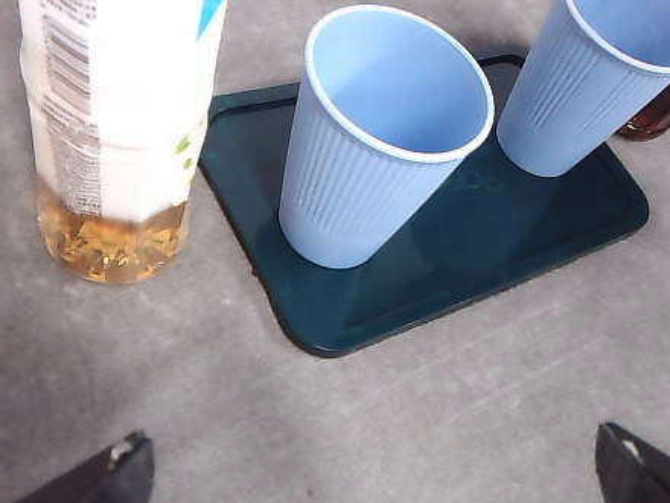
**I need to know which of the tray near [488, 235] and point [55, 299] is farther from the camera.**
The tray near [488, 235].

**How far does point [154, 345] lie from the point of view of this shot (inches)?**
12.7 in.

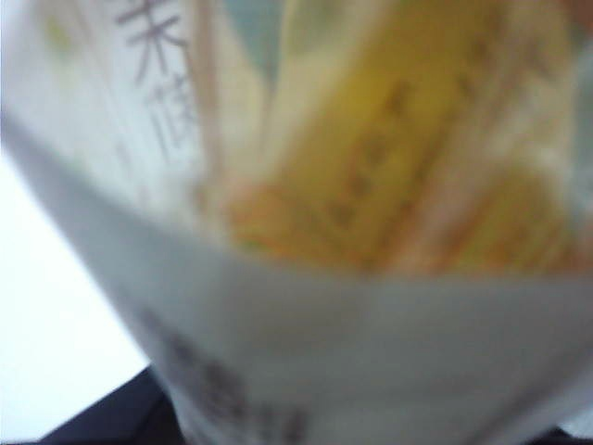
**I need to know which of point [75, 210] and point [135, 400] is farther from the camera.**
Point [75, 210].

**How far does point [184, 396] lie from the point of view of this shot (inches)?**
3.4 in.

